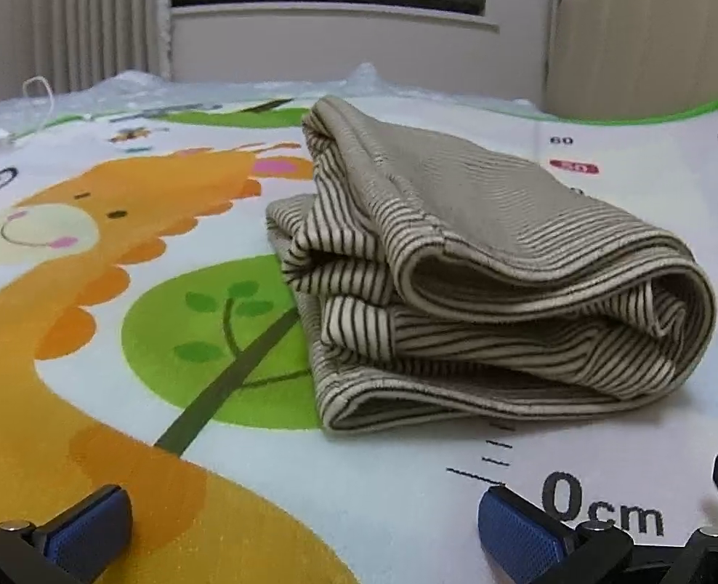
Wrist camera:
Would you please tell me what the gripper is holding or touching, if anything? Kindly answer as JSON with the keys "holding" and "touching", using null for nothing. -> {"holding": null, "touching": null}
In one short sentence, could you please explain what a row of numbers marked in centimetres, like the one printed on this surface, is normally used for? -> It is normally used for measuring length or height.
Now find how far point column 466, row 84 is from the cartoon play mat at column 9, row 332. -> approximately 2075 mm
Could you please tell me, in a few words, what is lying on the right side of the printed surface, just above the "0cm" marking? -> A folded striped cloth item
